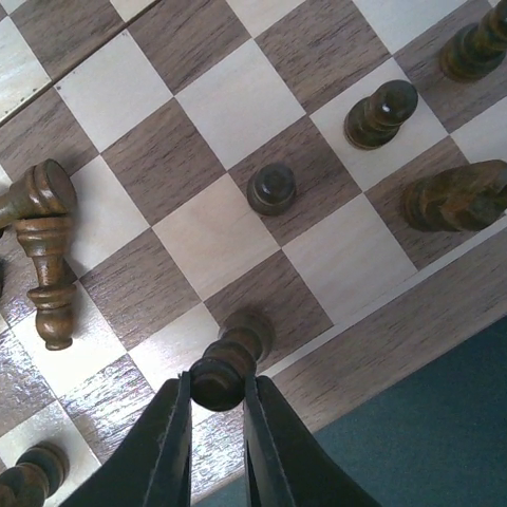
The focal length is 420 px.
Q: The dark pawn seen at (373, 121) is the target. How far do I shift sideways and vertically to align? Give it in meters.
A: 0.041 to the right / 0.056 up
Q: Determine if the end effector, advanced 0.02 m along its pointing direction, would still be short of the dark pawn seen at (373, 121). True or false?
A: True.
